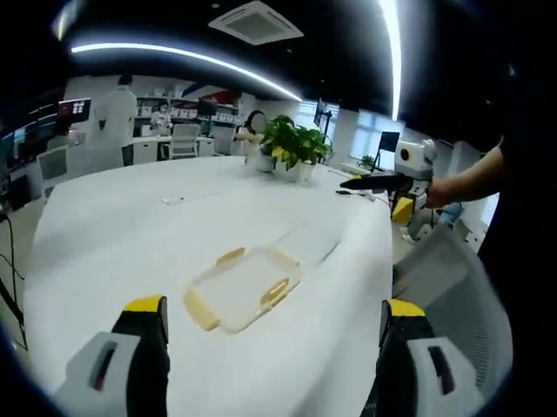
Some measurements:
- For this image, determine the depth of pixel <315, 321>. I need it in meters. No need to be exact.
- 0.23 meters.
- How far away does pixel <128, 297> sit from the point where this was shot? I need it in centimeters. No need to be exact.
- 18 centimeters.
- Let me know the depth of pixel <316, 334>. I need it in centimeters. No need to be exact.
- 21 centimeters.
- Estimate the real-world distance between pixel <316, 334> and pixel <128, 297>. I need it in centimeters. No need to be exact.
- 27 centimeters.
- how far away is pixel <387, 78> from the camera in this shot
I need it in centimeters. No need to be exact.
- 241 centimeters.
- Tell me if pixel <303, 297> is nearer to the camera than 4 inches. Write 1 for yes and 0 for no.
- 0
